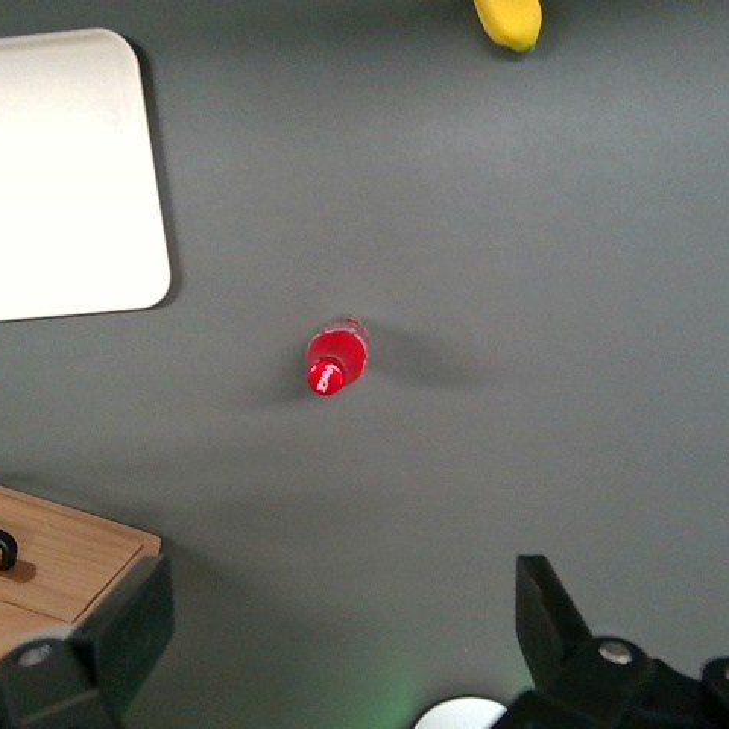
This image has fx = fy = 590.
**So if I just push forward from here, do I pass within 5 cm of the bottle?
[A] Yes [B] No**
A

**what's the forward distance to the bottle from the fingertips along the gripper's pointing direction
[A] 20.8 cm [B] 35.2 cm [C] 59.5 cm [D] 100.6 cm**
B

